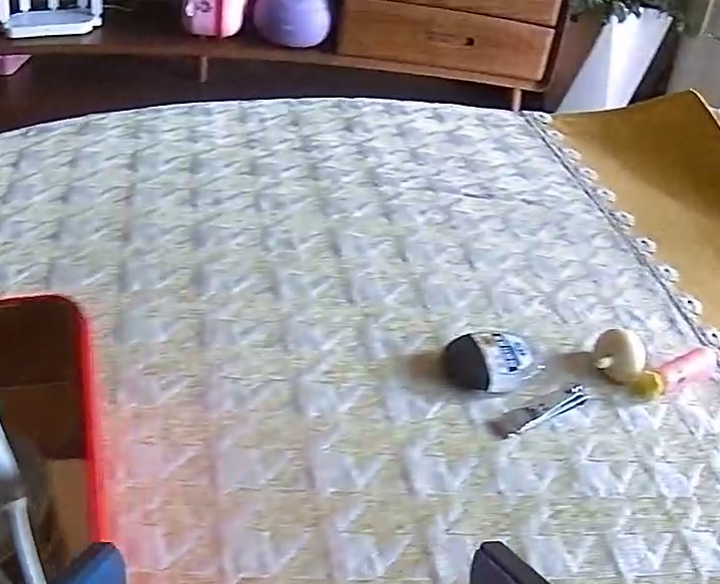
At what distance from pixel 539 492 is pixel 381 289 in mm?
159

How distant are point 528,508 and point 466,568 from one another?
0.048 m

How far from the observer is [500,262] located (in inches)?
18.99

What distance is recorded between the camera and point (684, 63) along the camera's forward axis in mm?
1766

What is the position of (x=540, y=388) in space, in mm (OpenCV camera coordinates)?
(97, 50, 391)

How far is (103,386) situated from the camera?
0.345m

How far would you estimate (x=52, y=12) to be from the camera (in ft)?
5.381

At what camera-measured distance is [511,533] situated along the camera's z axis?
1.026ft

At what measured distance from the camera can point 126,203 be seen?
1.551ft

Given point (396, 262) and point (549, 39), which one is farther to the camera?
point (549, 39)

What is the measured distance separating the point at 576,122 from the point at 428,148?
19.0 centimetres

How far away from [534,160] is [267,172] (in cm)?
23.0

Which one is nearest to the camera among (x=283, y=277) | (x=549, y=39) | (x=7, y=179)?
(x=283, y=277)

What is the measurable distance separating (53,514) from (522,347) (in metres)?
0.249

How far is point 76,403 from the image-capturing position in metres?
0.316

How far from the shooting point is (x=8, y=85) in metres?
1.720

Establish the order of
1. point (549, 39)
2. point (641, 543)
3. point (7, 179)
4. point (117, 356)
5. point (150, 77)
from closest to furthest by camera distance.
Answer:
point (641, 543)
point (117, 356)
point (7, 179)
point (549, 39)
point (150, 77)

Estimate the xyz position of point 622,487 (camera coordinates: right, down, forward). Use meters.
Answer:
(0.131, 0.093, 0.344)

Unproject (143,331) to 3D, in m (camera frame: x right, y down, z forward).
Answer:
(-0.113, 0.019, 0.379)

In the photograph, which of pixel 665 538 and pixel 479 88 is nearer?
pixel 665 538

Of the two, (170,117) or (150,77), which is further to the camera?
(150,77)

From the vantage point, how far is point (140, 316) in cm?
38.8

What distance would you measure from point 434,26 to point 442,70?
0.111 meters
